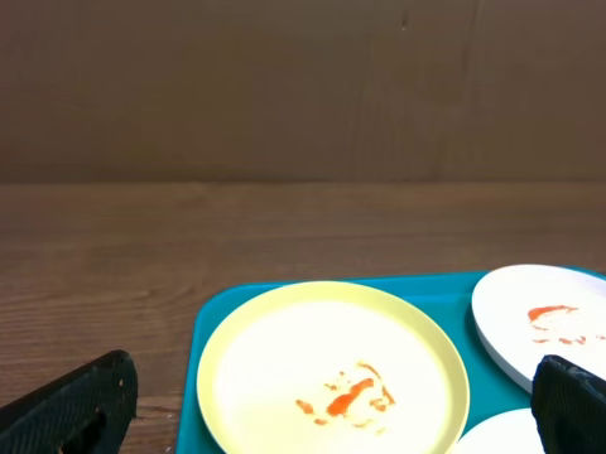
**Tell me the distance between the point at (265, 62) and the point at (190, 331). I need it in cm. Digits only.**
36.4

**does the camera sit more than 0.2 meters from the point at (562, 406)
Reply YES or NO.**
NO

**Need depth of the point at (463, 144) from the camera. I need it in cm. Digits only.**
62.7

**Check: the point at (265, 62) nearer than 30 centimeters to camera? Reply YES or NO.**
NO

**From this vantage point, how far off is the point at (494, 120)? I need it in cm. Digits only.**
61.1

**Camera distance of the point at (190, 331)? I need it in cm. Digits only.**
34.7

